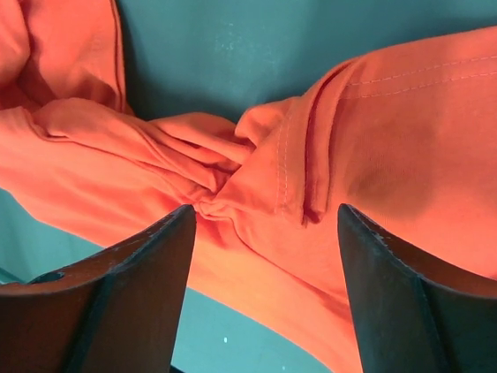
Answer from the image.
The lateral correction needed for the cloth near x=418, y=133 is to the right.
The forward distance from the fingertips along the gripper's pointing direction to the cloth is 0.028 metres.
